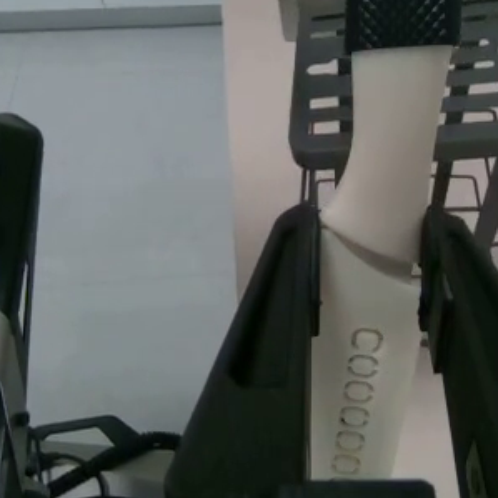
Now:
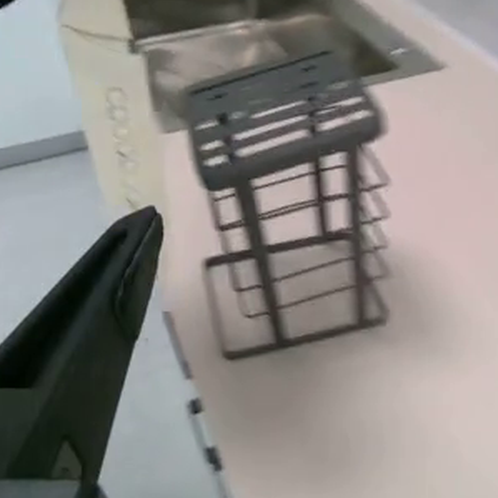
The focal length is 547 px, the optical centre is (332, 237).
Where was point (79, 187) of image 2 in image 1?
[199, 65]
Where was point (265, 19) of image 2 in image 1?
out of view
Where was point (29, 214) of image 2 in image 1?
[147, 82]
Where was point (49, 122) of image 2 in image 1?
out of view
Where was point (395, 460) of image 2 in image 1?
out of view
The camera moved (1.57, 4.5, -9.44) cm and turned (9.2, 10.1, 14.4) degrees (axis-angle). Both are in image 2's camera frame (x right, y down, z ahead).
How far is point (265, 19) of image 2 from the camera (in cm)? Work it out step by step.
Same point in image 1: out of view, so can't triangulate
Depth by eye ~ 113.1 cm
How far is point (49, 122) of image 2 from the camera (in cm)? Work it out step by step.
Same point in image 1: out of view, so can't triangulate
Depth by eye ~ 173.1 cm
